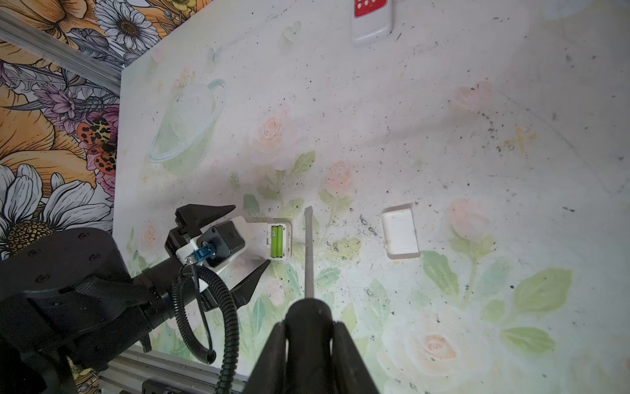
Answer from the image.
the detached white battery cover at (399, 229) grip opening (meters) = 0.04
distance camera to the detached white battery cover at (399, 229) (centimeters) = 27
